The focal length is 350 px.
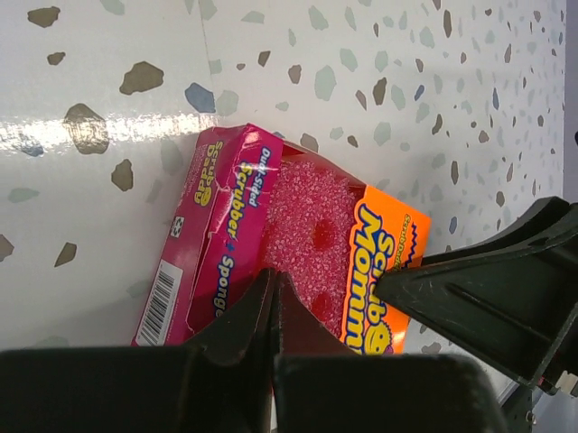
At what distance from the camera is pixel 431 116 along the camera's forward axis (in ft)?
0.895

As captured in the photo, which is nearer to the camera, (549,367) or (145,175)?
(145,175)

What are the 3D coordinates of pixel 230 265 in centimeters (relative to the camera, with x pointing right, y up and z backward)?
(-2.3, -1.7, -12.8)

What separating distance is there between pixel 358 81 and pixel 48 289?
0.195 meters

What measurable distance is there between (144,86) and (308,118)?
8.8 centimetres

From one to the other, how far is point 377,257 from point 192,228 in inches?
3.85

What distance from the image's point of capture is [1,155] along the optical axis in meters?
0.118

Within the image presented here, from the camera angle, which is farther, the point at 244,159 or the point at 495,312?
the point at 495,312

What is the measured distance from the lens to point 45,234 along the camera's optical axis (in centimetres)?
12.7

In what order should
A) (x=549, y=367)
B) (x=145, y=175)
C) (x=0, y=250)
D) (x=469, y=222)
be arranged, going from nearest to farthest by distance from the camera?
(x=0, y=250)
(x=145, y=175)
(x=549, y=367)
(x=469, y=222)

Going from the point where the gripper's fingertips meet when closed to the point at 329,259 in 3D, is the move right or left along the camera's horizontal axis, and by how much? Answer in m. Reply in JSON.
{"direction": "right", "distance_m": 0.024}

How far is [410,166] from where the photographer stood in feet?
0.855

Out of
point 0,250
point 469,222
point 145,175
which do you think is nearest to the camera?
point 0,250

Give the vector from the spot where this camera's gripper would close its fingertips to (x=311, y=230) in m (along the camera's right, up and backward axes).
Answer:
(0.015, 0.019, -0.009)

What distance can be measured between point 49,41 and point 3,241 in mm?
72

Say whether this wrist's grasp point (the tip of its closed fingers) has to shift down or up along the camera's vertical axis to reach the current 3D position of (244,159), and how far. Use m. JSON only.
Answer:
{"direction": "up", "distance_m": 0.046}

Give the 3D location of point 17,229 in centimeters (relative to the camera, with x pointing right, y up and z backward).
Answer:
(-9.7, -0.4, -12.2)

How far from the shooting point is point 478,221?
1.098 ft

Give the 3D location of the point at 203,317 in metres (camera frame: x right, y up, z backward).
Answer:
(-0.032, -0.035, -0.124)

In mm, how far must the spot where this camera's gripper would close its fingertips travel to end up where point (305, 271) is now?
16

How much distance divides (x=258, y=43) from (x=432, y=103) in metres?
0.158

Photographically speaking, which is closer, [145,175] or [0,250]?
[0,250]

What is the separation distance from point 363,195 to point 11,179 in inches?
5.60

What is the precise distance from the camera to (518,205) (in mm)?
393

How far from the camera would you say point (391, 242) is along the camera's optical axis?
189mm

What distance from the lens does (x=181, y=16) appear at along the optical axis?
0.151m

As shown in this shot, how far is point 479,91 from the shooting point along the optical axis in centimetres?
31.7
